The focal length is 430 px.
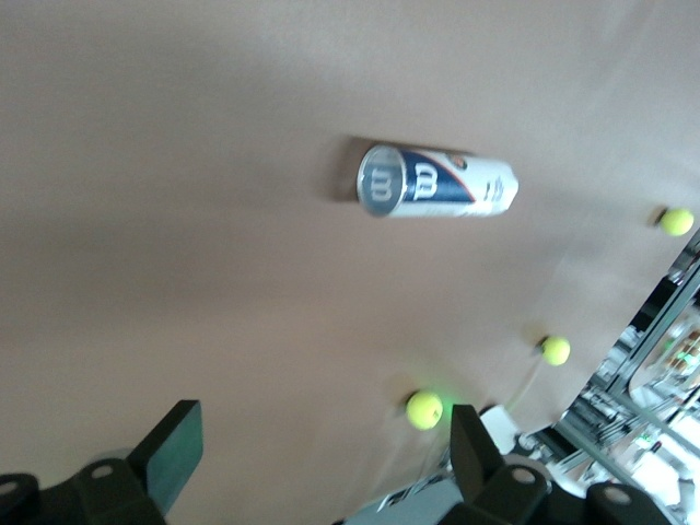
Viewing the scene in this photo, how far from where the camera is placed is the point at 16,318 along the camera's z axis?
0.350m

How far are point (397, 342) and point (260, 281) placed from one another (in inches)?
11.95

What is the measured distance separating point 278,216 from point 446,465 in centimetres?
98.3

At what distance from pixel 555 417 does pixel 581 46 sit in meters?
1.388

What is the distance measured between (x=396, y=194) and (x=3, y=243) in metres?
0.336

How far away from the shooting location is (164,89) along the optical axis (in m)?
0.326

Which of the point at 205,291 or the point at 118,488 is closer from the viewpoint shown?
the point at 118,488

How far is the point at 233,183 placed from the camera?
397 mm

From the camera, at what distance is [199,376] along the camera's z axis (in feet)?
1.622

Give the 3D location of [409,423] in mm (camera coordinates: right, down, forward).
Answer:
(117, 327, 883)

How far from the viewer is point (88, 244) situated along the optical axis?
35.2cm

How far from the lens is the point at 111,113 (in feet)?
1.032

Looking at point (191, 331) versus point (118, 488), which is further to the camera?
point (191, 331)

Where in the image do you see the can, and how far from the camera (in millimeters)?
[438, 183], 455 millimeters

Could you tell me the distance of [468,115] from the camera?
526 mm

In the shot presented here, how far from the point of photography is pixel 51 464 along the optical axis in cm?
44.1

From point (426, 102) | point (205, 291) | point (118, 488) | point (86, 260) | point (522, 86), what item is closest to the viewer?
point (118, 488)

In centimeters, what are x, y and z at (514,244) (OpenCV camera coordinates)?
(28.7, -4.1, 75.3)
